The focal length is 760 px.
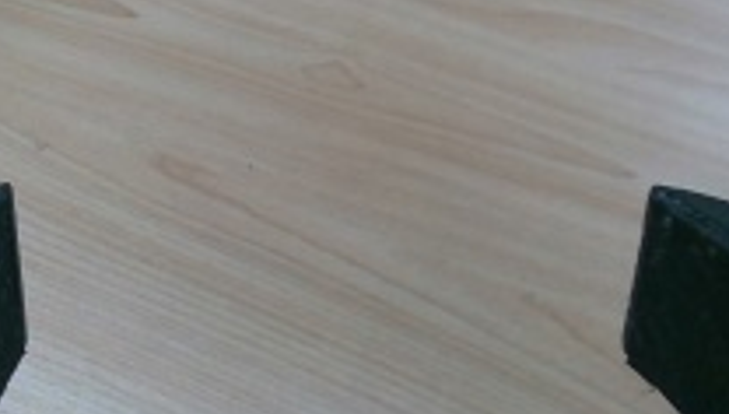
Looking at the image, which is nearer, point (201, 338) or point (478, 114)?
point (201, 338)

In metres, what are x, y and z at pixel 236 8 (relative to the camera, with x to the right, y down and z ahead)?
(-0.047, -0.072, 0.271)

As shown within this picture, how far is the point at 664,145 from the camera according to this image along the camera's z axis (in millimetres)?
269

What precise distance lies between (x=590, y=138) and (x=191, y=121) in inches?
5.22

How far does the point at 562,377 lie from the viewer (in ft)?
0.710

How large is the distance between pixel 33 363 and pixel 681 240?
160mm

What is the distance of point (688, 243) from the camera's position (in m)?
0.092

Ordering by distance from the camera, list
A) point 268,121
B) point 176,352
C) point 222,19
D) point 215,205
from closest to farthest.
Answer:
1. point 176,352
2. point 215,205
3. point 268,121
4. point 222,19

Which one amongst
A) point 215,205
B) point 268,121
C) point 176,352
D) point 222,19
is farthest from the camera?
point 222,19

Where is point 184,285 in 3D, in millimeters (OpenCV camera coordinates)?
(-51, 22, 210)

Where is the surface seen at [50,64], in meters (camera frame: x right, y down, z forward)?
(-0.106, -0.048, 0.243)

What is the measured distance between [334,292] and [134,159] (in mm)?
74

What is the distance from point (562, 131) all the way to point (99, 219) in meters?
0.154

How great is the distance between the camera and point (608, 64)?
0.286 m

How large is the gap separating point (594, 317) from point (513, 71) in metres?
0.093

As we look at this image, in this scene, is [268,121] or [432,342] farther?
[268,121]

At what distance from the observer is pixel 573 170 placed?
0.257 meters

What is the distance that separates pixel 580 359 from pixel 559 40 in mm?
124

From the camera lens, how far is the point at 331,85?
259 mm

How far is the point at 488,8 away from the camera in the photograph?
29.2cm

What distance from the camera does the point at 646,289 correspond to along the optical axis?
3.95 inches

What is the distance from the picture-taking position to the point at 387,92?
0.261 meters

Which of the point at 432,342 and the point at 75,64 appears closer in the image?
the point at 432,342
